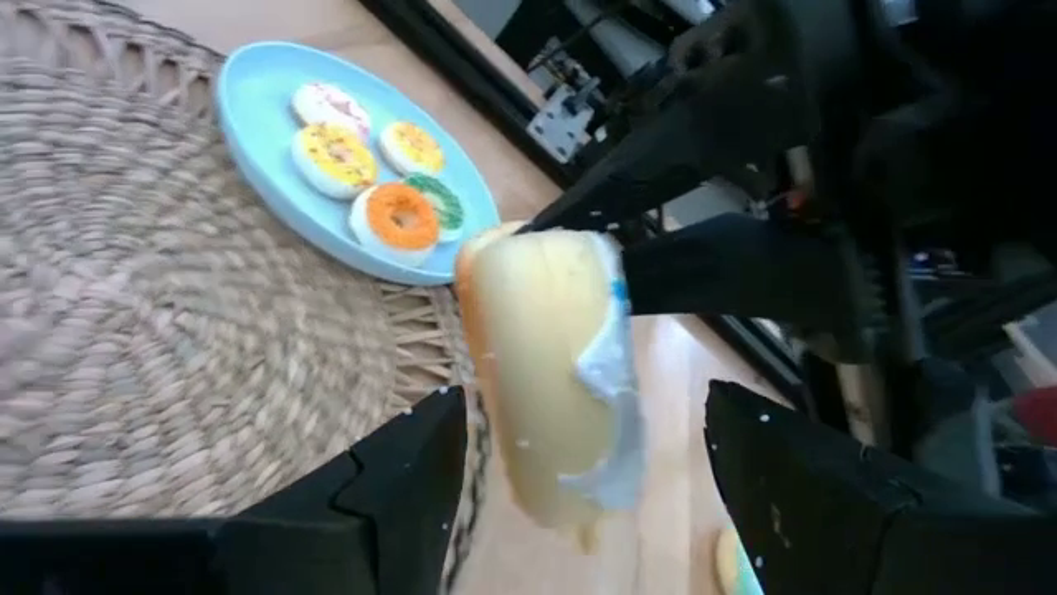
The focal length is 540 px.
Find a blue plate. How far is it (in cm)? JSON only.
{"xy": [273, 66], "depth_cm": 31.1}
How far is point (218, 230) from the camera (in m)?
0.250
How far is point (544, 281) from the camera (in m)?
0.103
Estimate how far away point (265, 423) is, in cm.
21.3
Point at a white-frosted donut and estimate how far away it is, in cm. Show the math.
Location: (324, 104)
Edge pixels: (295, 97), (370, 120)
Span in the image = √((370 − 295)² + (120 − 97)²) = 78 px
Real span ≈ 4.7 cm
Depth = focal length × real span / span in the image = 540 × 4.7 / 78 = 32.5 cm
